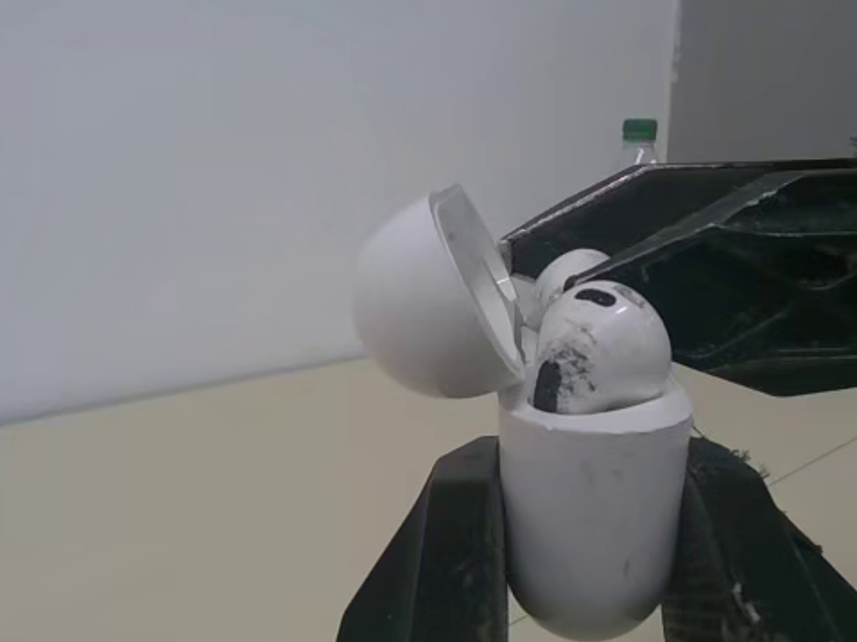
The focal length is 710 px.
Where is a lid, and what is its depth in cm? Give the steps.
Pixel: (434, 294)
Endpoints: (396, 214), (471, 394)
Apparent span = √((471 − 396)² + (394 − 214)²) = 195 px
Real span ≈ 2.0 cm
Depth = focal length × real span ÷ apparent span = 710 × 2.0 ÷ 195 = 7.3 cm
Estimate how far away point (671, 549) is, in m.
0.076
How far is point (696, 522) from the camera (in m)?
0.072
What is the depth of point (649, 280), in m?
0.079
